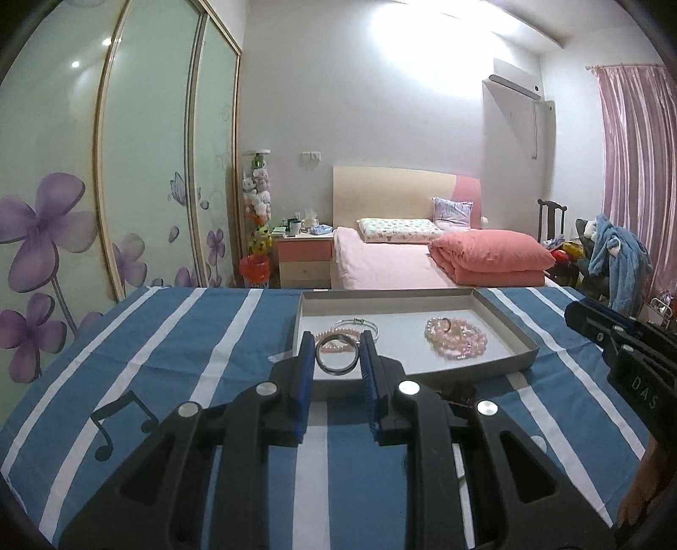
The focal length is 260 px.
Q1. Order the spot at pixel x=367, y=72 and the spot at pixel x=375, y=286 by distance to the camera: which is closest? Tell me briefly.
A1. the spot at pixel x=375, y=286

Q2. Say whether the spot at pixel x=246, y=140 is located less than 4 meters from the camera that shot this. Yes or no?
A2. yes

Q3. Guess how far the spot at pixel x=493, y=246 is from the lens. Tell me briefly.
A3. The spot at pixel x=493, y=246 sits about 1.25 meters away.

